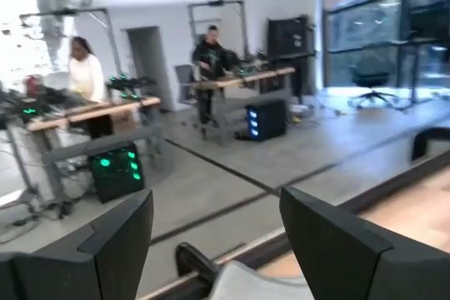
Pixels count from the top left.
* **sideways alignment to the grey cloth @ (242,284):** right 0.045 m
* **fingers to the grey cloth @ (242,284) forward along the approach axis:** 0.126 m
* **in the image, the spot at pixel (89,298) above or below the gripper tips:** below
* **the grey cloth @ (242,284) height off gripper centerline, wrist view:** down 0.176 m
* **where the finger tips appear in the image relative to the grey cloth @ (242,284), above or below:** above
